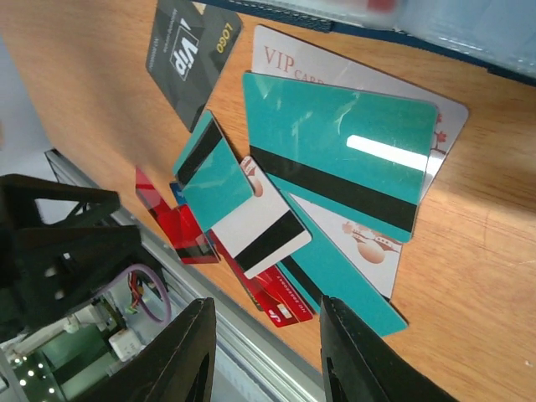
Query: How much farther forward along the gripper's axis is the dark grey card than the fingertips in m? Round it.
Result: 0.11 meters
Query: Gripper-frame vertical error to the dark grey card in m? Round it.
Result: up: 0.07 meters
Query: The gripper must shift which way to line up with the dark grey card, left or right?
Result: left
